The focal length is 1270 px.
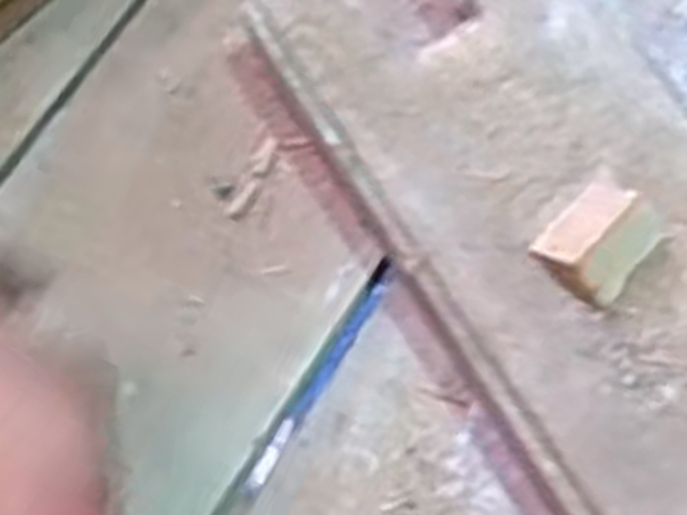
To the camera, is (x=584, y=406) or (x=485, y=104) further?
(x=485, y=104)

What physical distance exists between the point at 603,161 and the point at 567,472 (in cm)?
13.5

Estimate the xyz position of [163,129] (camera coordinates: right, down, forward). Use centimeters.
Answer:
(-8.9, -6.4, 63.7)

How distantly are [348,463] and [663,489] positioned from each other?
147 mm

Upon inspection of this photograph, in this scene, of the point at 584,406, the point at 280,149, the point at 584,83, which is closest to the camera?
the point at 584,406

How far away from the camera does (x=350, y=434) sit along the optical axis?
22.52 inches

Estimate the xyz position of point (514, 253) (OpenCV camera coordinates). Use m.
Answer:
(0.071, -0.002, 0.526)

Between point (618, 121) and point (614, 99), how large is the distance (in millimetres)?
11

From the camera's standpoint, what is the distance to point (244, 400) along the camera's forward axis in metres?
0.577

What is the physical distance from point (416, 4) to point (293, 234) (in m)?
0.137

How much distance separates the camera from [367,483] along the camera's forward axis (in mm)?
561

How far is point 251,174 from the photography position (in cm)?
62.1

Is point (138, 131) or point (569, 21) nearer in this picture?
point (569, 21)

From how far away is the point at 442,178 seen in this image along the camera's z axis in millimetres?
539

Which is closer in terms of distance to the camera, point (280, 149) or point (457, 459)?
point (457, 459)

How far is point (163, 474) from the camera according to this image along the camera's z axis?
1.850ft

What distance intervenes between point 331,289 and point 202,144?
102 millimetres

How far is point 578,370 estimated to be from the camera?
505mm

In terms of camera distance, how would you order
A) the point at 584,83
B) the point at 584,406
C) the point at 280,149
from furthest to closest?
1. the point at 280,149
2. the point at 584,83
3. the point at 584,406

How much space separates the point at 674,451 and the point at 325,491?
15.8 cm

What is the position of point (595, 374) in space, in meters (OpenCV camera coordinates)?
(0.101, 0.047, 0.503)

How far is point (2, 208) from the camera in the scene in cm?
62.5

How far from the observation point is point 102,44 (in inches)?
26.05
